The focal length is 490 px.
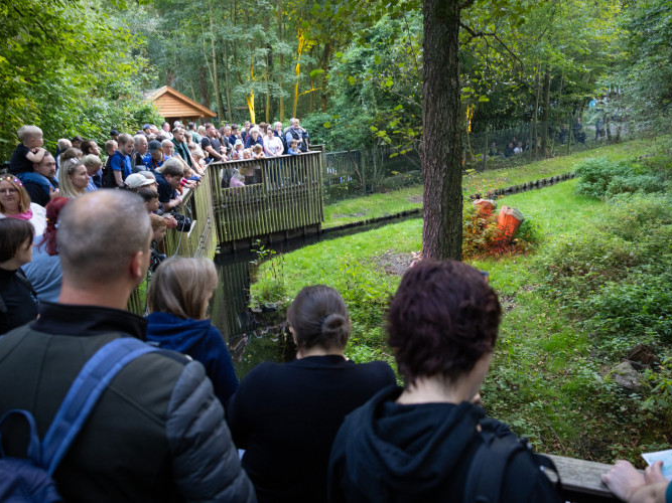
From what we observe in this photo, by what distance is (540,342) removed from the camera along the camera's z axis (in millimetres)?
5393

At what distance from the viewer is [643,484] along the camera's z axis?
1.57m

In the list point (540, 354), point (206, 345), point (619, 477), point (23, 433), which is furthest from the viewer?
point (540, 354)

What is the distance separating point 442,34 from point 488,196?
8.52 metres

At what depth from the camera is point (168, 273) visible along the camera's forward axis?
2.28 meters

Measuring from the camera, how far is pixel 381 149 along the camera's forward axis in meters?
18.6

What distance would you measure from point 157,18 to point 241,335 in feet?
97.6

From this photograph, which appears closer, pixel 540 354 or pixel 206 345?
pixel 206 345

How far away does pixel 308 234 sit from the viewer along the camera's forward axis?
1394cm

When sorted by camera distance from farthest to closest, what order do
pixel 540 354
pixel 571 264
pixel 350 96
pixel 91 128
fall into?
pixel 350 96 > pixel 91 128 > pixel 571 264 > pixel 540 354

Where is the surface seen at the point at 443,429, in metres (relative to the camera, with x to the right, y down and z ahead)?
(0.25, 0.41, 1.13)

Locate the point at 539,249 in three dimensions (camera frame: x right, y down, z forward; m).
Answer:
(3.75, -0.03, 8.95)

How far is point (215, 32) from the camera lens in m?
27.0

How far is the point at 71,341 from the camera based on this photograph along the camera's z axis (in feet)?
4.17

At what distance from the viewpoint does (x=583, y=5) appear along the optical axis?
20.3 meters

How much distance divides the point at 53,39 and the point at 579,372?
309 inches

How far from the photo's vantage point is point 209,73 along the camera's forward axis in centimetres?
3238

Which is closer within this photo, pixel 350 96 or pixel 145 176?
pixel 145 176

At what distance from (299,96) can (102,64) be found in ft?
83.3

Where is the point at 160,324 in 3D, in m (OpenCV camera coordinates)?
(-0.78, 0.32, 2.18)

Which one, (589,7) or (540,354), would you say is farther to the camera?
(589,7)

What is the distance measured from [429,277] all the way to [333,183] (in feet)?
53.7

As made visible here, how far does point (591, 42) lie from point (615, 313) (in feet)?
70.2
